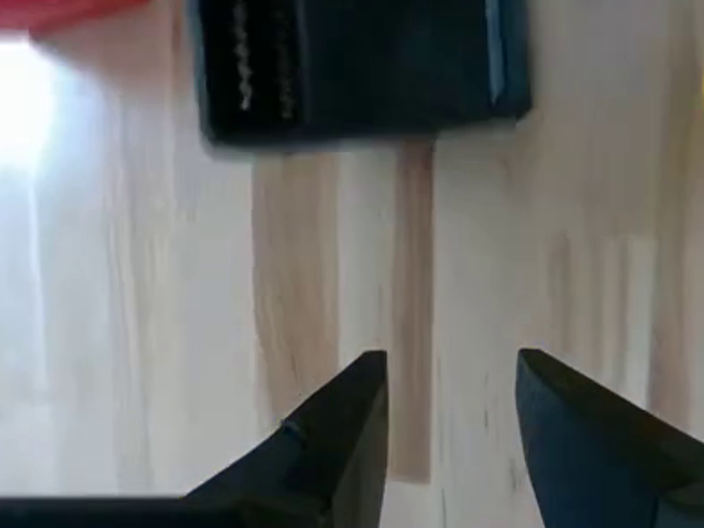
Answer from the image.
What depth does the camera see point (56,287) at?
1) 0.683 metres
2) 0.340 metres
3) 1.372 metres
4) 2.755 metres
2
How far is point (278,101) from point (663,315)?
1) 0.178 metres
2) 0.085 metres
1
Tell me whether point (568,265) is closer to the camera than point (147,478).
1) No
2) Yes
2
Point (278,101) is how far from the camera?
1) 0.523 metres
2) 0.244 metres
2
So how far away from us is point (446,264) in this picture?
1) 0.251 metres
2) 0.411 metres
1
